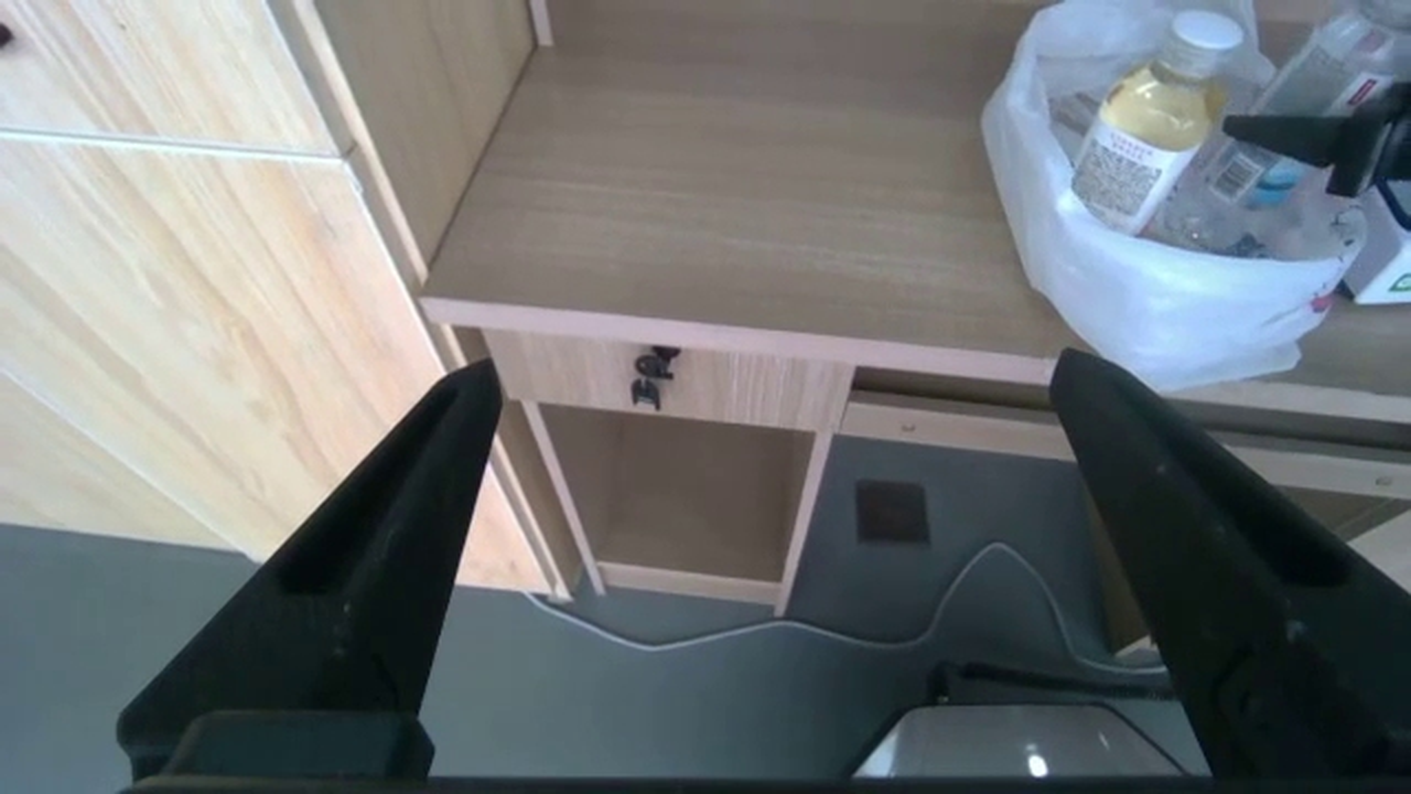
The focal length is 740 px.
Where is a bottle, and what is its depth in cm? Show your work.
Location: (1162, 106)
Edge pixels: (1116, 86), (1201, 143)
Size in the image = sqrt((1201 - 1116)^2 + (143 - 86)^2) = 102 px
True size ≈ 5.6 cm
Depth = focal length * true size / size in the image = 740 * 5.6 / 102 = 40.6 cm
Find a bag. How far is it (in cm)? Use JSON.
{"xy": [1198, 318], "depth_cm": 38.8}
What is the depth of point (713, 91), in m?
0.621
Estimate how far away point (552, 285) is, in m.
0.496
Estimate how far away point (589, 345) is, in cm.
52.7
